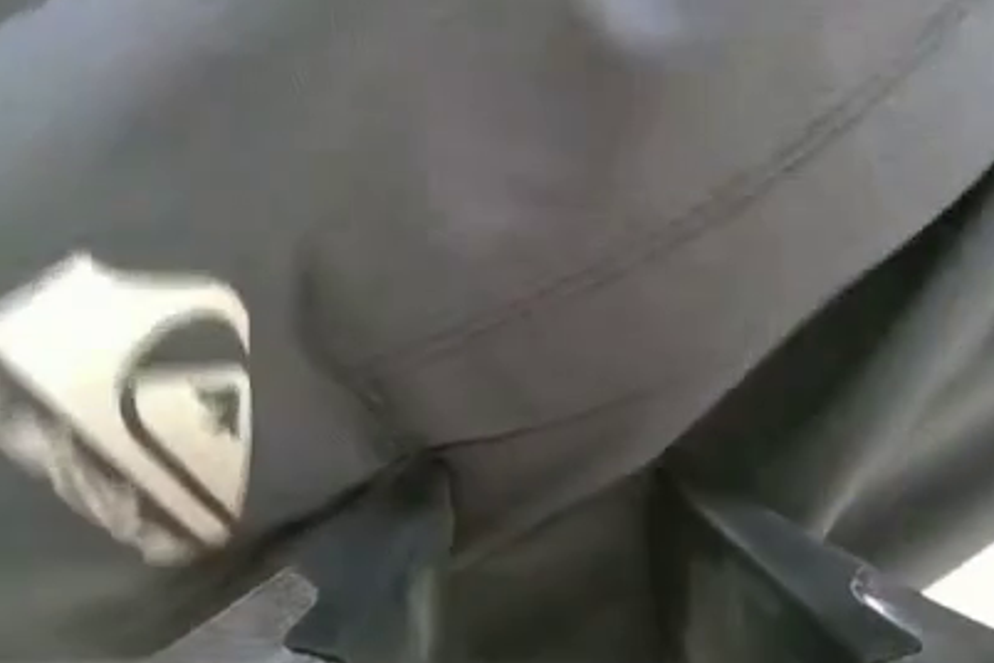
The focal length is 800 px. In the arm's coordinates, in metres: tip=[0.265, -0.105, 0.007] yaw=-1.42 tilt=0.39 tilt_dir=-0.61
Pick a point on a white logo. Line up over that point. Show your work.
White logo: pixel (122, 409)
Where the gripper would land: (548, 505)
Error right in the picture ≈ -0.054 m
Error up in the picture ≈ 0.015 m
Picture right, in the arm's axes = (cos(yaw), sin(yaw)) = (cos(-1.42), sin(-1.42)) = (0.150, -0.989)
Picture up, in the arm's axes = (-sin(yaw), cos(yaw)) = (0.989, 0.150)
Move = error right × picture right + error up × picture up = -0.054 × (0.150, -0.989) + 0.015 × (0.989, 0.150) = (0.007, 0.056) m
Goal = tip + move = (0.265, -0.105) + (0.007, 0.056) = (0.272, -0.049) m
Length of the move = √(0.007² + 0.056²) = 0.056 m
Lined up before the move (within 0.02 m)? 0.056 ≥ 0.02, so no
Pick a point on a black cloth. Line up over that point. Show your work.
Black cloth: pixel (527, 471)
Where the gripper would land: (548, 505)
Error right in the picture ≈ -0.007 m
Error up in the picture ≈ 0.007 m
Picture right, in the arm's axes = (cos(yaw), sin(yaw)) = (cos(-1.42), sin(-1.42)) = (0.150, -0.989)
Picture up, in the arm's axes = (-sin(yaw), cos(yaw)) = (0.989, 0.150)
Move = error right × picture right + error up × picture up = -0.007 × (0.150, -0.989) + 0.007 × (0.989, 0.150) = (0.006, 0.008) m
Goal = tip + move = (0.265, -0.105) + (0.006, 0.008) = (0.271, -0.097) m
Length of the move = √(0.006² + 0.008²) = 0.010 m
Lined up before the move (within 0.02 m)? 0.010 < 0.02, so yes
